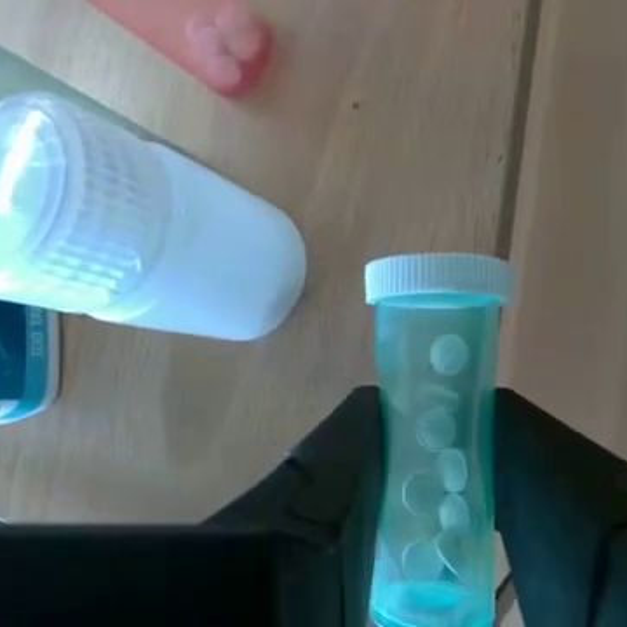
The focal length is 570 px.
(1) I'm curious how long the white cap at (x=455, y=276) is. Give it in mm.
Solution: about 24 mm
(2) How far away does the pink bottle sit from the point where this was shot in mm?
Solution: about 130 mm
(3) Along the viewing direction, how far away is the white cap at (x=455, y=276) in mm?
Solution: about 89 mm
